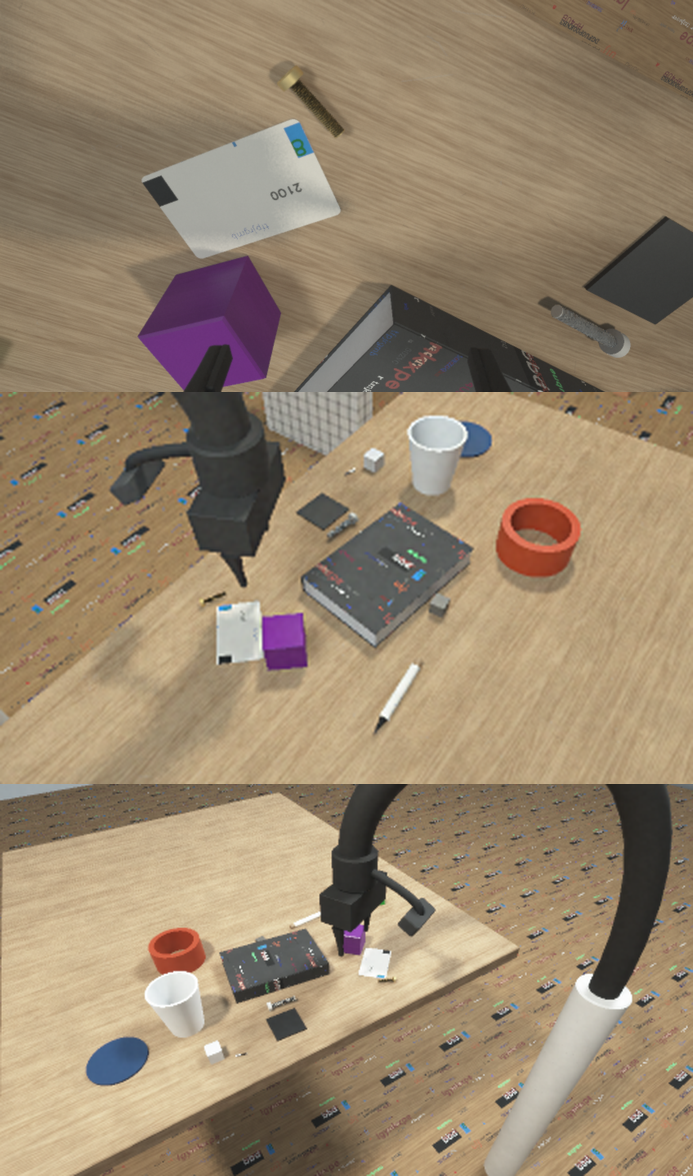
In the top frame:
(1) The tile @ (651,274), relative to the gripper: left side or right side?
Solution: right
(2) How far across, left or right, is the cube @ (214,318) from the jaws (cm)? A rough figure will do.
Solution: left 6
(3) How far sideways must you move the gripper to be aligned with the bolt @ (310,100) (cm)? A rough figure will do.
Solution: left 2
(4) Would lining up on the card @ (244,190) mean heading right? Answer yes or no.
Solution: No
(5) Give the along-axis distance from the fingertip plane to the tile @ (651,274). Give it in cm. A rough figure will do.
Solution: 8
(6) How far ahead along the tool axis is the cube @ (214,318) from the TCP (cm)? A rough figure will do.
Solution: 3
